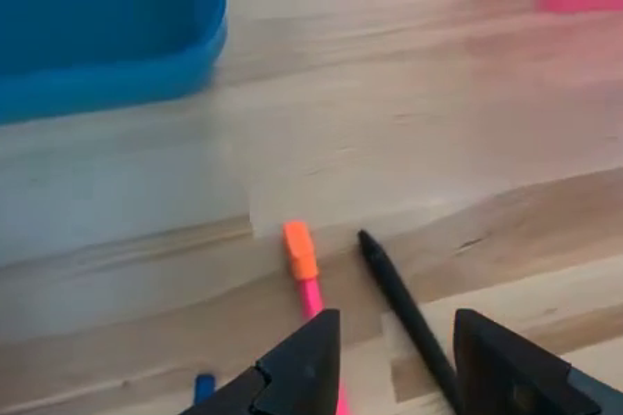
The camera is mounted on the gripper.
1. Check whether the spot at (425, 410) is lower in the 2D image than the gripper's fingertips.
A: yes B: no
A: yes
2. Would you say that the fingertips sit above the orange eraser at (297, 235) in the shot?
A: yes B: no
B: no
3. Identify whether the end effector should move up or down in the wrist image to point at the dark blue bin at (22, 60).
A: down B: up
B: up
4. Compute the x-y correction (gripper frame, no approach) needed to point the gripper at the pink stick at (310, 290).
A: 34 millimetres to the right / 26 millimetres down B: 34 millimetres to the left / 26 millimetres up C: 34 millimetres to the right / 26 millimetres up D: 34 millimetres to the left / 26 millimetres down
D: 34 millimetres to the left / 26 millimetres down
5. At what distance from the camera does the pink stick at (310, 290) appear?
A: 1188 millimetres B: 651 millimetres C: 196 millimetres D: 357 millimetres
C: 196 millimetres
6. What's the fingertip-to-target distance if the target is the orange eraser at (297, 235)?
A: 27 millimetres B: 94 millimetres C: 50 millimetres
B: 94 millimetres
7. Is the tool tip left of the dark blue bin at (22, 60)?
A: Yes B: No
B: No
